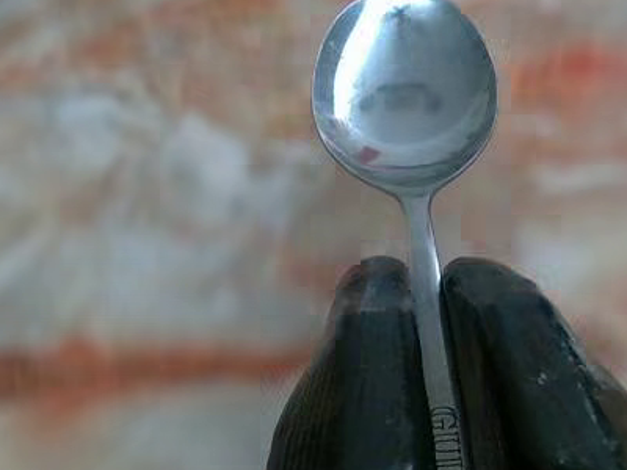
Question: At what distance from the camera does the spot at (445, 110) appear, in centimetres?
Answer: Approximately 12.4 cm.

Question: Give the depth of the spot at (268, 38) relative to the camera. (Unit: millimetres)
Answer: Around 284 mm.

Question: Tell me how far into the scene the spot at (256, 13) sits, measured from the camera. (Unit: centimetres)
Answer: The depth is 30.8 cm.

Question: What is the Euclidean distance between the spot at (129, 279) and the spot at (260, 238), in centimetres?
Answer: About 3.7 cm, straight-line.

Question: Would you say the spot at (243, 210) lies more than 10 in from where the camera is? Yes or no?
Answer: No

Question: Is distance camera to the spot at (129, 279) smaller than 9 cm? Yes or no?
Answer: No

